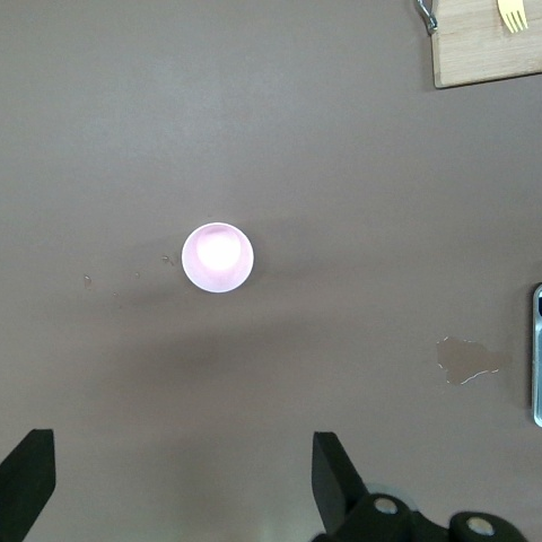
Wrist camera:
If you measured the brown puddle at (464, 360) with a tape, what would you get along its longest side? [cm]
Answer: 8.4 cm
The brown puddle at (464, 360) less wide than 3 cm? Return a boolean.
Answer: false
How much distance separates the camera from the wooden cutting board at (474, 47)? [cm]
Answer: 50.1 cm
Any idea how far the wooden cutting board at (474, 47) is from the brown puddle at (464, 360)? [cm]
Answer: 38.8 cm
